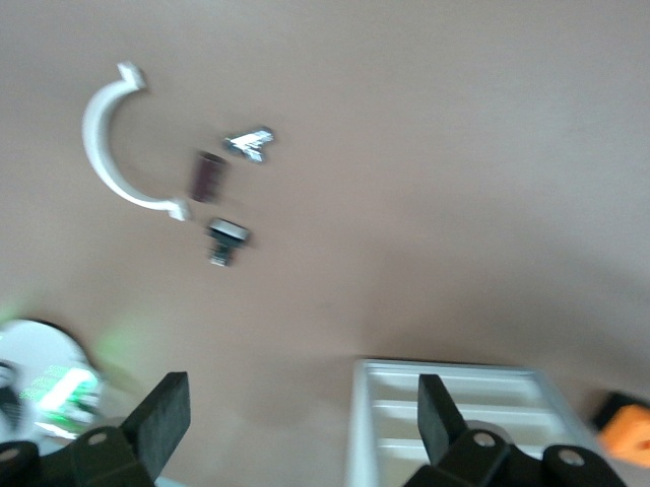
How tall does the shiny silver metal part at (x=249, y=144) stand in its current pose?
18 millimetres
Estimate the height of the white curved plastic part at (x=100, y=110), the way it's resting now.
22 millimetres
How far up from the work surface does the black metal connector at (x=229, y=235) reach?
30 millimetres
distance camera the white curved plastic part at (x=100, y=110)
491 millimetres
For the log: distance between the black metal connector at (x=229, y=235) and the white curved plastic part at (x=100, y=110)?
224 millimetres
